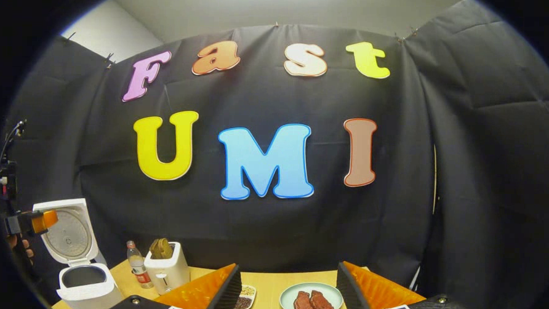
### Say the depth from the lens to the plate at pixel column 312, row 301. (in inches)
16.0

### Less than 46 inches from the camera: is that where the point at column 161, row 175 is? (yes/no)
Yes

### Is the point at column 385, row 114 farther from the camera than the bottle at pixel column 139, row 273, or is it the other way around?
point at column 385, row 114

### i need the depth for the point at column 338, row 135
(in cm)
74.0

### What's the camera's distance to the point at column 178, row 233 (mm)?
703

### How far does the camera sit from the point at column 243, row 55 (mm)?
810

